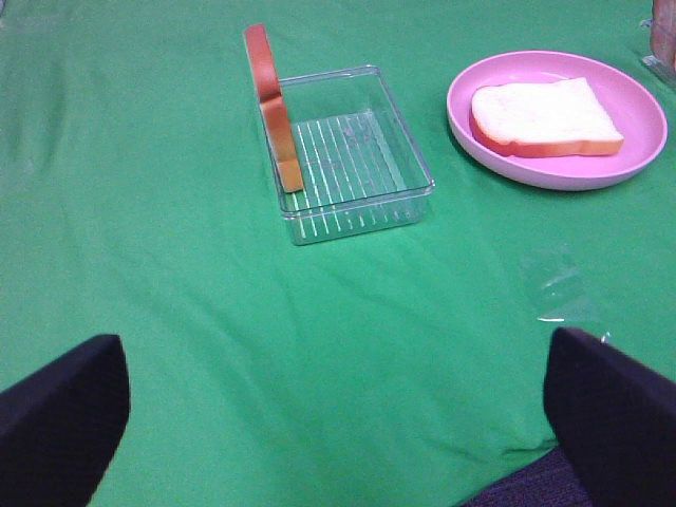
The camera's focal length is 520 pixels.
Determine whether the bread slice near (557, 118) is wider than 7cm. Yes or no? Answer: yes
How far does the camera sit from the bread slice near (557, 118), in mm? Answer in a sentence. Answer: In this image, the depth of the bread slice near (557, 118) is roughly 520mm.
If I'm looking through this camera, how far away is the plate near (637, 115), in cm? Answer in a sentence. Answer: Measured from the camera, the plate near (637, 115) is 54.1cm away.
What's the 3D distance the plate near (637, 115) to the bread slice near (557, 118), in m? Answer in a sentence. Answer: The plate near (637, 115) and the bread slice near (557, 118) sit about 0.093m from each other.
